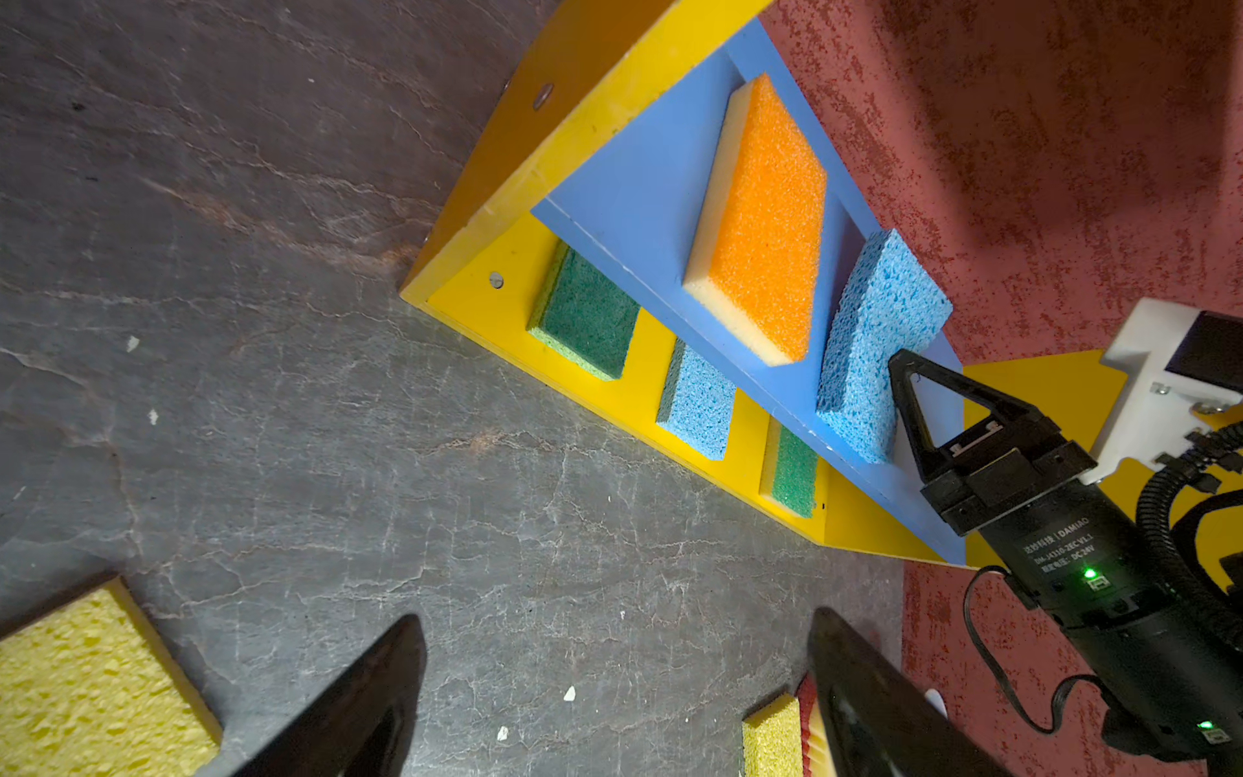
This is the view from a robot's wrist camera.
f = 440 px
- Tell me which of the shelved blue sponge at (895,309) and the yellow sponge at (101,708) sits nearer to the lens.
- The yellow sponge is nearer.
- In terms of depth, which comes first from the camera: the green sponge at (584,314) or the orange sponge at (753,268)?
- The orange sponge is closer.
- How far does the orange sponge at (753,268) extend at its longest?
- Around 121mm long.
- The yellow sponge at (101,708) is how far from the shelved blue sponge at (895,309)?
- Around 411mm, point to point.
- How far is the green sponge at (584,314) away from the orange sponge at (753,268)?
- Best guess: 132mm.
